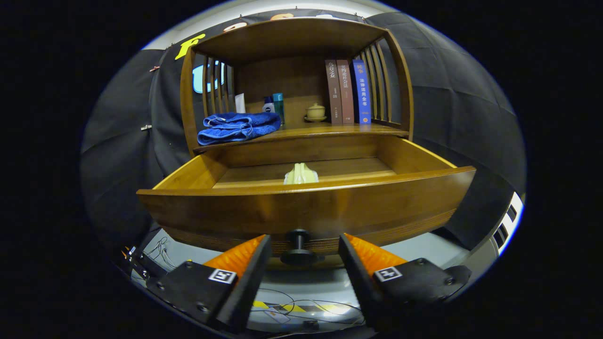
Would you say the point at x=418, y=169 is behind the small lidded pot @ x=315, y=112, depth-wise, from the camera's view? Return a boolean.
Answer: False
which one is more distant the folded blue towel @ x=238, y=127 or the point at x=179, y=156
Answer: point at x=179, y=156
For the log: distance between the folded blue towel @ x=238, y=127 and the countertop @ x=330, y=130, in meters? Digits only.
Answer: 0.206
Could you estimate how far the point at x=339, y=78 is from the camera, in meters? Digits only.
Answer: 0.387
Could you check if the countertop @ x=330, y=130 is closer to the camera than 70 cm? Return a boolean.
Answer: True
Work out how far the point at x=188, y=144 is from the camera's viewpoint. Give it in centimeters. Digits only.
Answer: 28.9
